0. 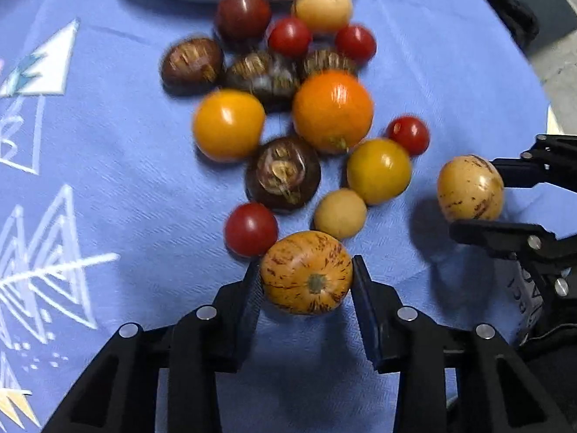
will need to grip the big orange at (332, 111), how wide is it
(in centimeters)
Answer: 4 centimeters.
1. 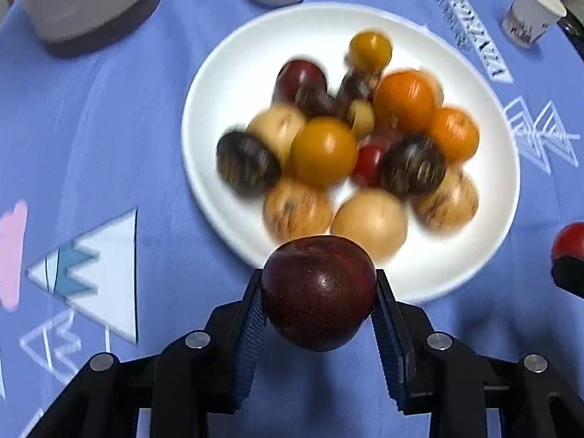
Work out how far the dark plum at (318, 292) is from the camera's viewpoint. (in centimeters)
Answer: 9 centimeters.
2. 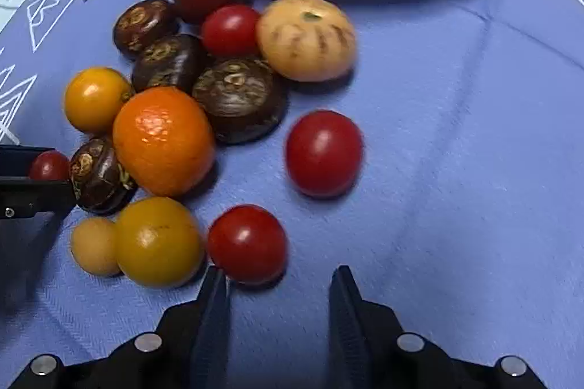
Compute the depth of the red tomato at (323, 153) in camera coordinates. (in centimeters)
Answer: 12 centimeters.
